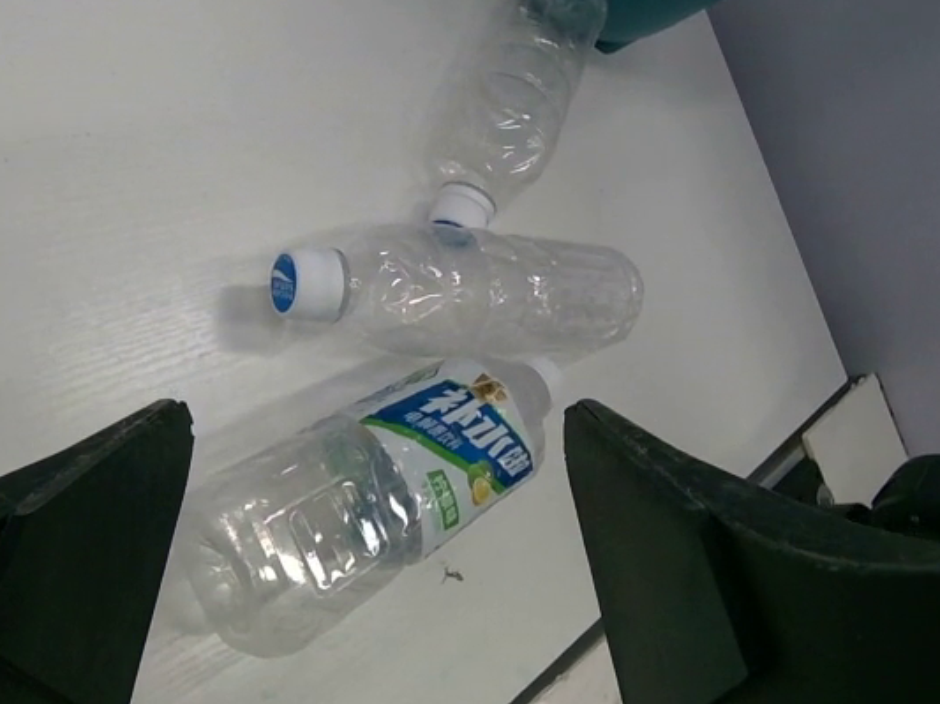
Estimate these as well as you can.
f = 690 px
gap fingertips the labelled bottle at x=383, y=500: 11.2 cm
